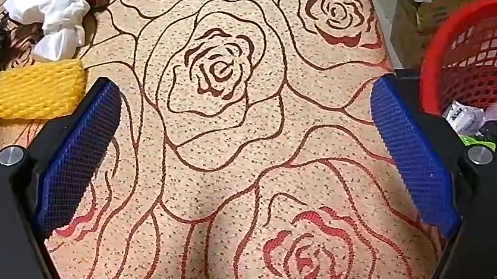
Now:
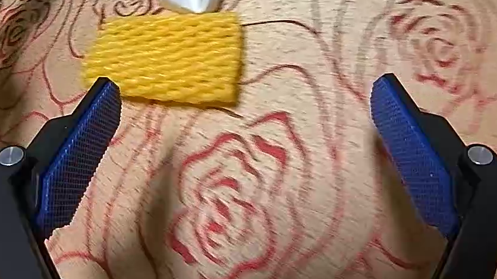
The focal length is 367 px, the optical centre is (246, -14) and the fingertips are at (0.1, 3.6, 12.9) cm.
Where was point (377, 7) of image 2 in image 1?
[179, 44]
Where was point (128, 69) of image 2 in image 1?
[11, 100]
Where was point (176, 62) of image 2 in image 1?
[39, 93]
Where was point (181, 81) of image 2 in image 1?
[41, 104]
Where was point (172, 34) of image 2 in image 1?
[38, 76]
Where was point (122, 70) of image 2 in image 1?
[8, 101]
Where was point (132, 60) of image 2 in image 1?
[14, 94]
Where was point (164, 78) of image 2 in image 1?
[32, 103]
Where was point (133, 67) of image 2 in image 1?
[15, 99]
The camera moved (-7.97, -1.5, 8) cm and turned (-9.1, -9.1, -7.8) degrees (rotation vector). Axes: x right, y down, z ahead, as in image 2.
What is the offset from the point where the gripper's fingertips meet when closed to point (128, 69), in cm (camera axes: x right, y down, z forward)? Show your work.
Same point in image 1: (11, 100)
Lens distortion: too large to triangulate
Estimated depth ≈ 16.3 cm
Right of the camera ≈ -5.5 cm
Down from the camera ≈ 3.9 cm
From the fingertips = (right, down, depth) - fingertips = (-5.5, 3.9, 16.3) - (0.1, 3.6, 12.9) = (-5.6, 0.3, 3.4) cm
Would closing now pinch that exact spot? no
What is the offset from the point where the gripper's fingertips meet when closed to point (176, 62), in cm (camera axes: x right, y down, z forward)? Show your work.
Same point in image 1: (39, 93)
Lens distortion: too large to triangulate
Estimated depth ≈ 16.3 cm
Right of the camera ≈ -3.2 cm
Down from the camera ≈ 3.5 cm
From the fingertips = (right, down, depth) - fingertips = (-3.2, 3.5, 16.3) - (0.1, 3.6, 12.9) = (-3.3, -0.1, 3.4) cm
Would closing now pinch that exact spot? no
